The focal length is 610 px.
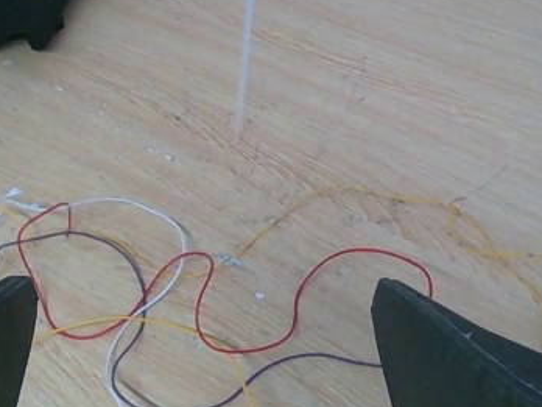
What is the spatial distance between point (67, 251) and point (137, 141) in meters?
0.111

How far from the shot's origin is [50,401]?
1.238ft

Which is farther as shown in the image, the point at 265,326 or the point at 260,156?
the point at 260,156

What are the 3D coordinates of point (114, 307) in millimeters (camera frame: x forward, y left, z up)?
(414, 108, -72)

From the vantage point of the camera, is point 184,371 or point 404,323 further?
point 184,371

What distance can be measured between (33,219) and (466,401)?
0.417 m

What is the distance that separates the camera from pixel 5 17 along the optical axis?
0.547 m

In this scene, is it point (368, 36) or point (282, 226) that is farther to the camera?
point (368, 36)

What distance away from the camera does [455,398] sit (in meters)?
0.102

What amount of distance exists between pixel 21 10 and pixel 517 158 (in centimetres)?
44.5

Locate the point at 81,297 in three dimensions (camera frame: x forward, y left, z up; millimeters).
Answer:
(419, 133, -66)

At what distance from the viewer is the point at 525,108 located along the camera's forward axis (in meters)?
0.504

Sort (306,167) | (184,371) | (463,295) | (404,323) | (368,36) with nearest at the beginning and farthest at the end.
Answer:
(404,323), (184,371), (463,295), (306,167), (368,36)

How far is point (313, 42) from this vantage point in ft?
1.820

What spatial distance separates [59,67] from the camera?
21.52 inches

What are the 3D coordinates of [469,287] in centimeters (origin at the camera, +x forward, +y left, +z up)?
(41.8, -13.2, -5.6)

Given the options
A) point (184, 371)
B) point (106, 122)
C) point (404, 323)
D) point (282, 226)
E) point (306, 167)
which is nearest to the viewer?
point (404, 323)

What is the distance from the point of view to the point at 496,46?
1.785 ft

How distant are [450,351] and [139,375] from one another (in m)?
0.317

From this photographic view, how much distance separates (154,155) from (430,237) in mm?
220

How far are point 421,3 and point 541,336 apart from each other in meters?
0.325

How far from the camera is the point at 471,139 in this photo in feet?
1.600

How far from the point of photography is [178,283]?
42.3 centimetres
